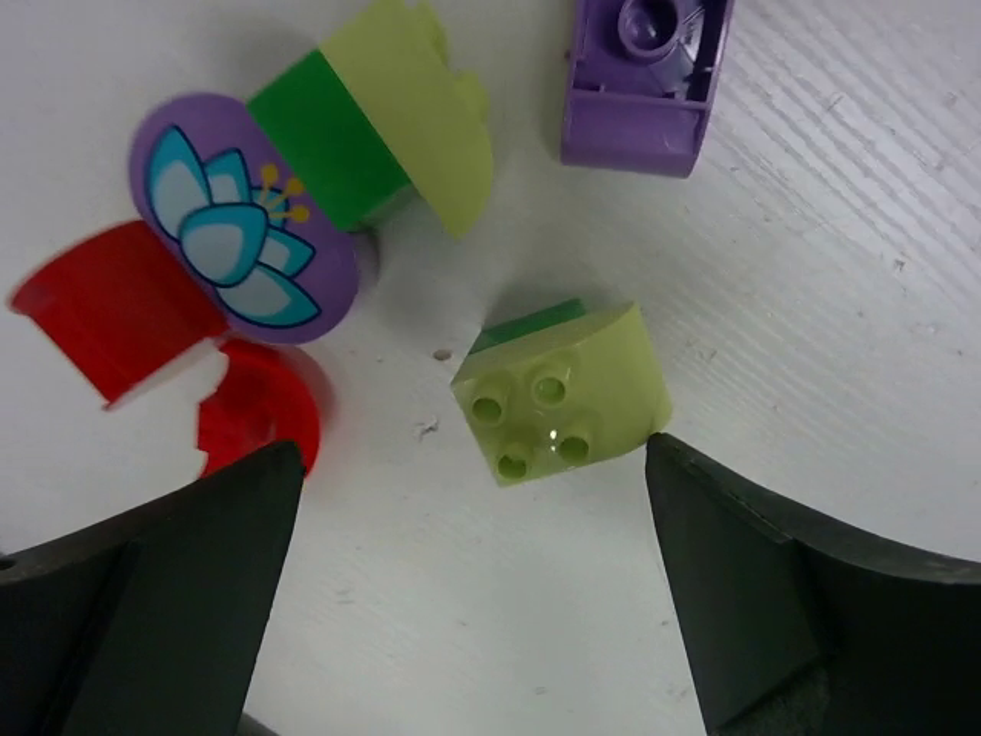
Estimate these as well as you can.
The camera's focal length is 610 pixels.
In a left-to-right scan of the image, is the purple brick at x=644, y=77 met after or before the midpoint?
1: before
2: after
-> 2
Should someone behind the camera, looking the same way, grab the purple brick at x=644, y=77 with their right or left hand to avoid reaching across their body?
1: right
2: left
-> 1
